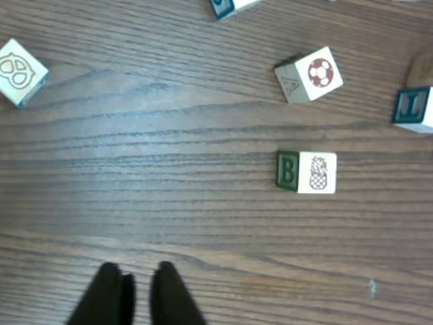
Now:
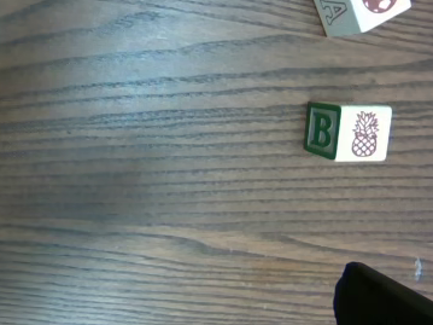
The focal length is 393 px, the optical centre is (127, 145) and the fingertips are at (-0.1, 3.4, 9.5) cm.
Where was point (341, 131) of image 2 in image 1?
[300, 170]
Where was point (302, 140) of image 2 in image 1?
[274, 179]
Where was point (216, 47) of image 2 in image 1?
[208, 109]
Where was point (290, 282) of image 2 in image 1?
[270, 295]
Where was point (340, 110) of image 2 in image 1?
[299, 155]
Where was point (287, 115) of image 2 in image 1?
[262, 160]
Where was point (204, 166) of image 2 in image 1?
[201, 197]
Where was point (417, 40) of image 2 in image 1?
[354, 107]
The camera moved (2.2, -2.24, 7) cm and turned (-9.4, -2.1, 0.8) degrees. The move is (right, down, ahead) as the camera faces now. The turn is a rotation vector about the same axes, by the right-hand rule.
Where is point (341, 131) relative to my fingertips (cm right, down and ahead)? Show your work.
Match in image 1: (300, 170)
Lens distortion: small
Without the rotation = (300, 170) rotated by (9.4, 2.1, -0.8) degrees = (318, 103)
Shift in y = 103 − 131 = -28 px
Pixels from centre = 103 − 145 = -42 px
Depth = (focal length × move down − pixels from centre × move ahead) ÷ shift = (393 × (-2.24) − (-42) × 7) ÷ (-28) = (-880.32 − (-294)) ÷ (-28) = -586.32 ÷ (-28) = 20.9 cm
Right of the camera = (x − centre x) × depth ÷ focal length = (341 − 127) × 20.9 ÷ 393 = 11.4 cm
Down from the camera = (y − centre y) × depth ÷ focal length = (131 − 145) × 20.9 ÷ 393 = -0.7 cm
Offset = (right, down, depth) − fingertips = (11.4, -0.7, 20.9) − (-0.1, 3.4, 9.5) = (11.5, -4.1, 11.4) cm
Between the fingers? no
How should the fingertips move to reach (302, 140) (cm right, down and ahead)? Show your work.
Match in image 1: (274, 179)
Lens distortion: small
Without the rotation = (274, 179) rotated by (9.4, 2.1, -0.8) degrees = (291, 112)
Shift in y = 112 − 140 = -28 px
Pixels from centre = 112 − 145 = -33 px
Depth = (focal length × move down − pixels from centre × move ahead) ÷ shift = (393 × (-2.24) − (-33) × 7) ÷ (-28) = (-880.32 − (-231)) ÷ (-28) = -649.32 ÷ (-28) = 23.2 cm
Right of the camera = (x − centre x) × depth ÷ focal length = (302 − 127) × 23.2 ÷ 393 = 10.3 cm
Down from the camera = (y − centre y) × depth ÷ focal length = (140 − 145) × 23.2 ÷ 393 = -0.3 cm
Offset = (right, down, depth) − fingertips = (10.3, -0.3, 23.2) − (-0.1, 3.4, 9.5) = (10.4, -3.7, 13.7) cm
Between the fingers? no
